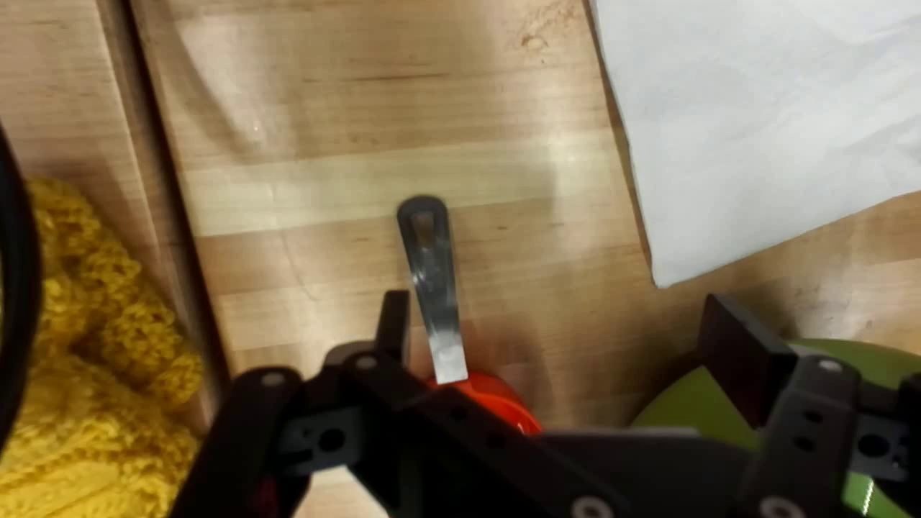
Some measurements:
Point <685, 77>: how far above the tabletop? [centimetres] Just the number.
0.0

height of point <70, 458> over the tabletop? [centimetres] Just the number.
4.5

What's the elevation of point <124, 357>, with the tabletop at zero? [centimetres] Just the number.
2.7

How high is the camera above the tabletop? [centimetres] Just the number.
21.3

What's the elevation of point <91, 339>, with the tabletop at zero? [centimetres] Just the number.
2.8

